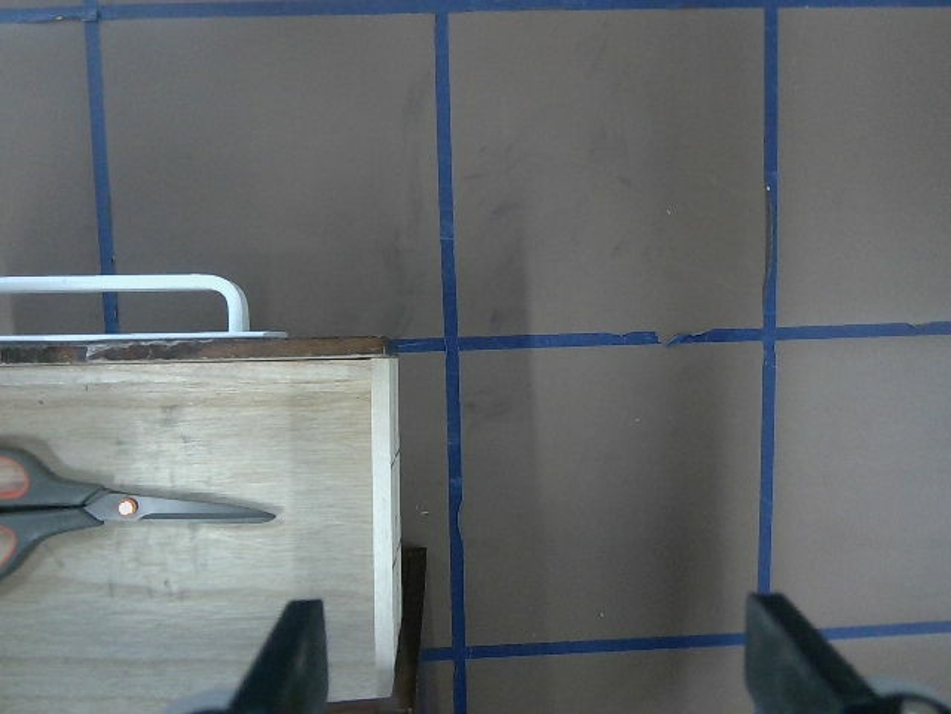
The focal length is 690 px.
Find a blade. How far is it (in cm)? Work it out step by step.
Position in the image: (113, 506)
Endpoints: (85, 505), (256, 509)
Span in the image = √((256 − 85)² + (509 − 505)²) = 171 px
Real span ≈ 9.3 cm
Depth = focal length × real span / span in the image = 690 × 9.3 / 171 = 37.5 cm
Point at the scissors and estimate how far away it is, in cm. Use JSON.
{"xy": [45, 505], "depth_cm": 37.9}
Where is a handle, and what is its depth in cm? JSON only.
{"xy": [24, 528], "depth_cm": 37.7}
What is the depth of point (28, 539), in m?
0.377
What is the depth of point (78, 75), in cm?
47.9
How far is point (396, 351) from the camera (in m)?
0.507
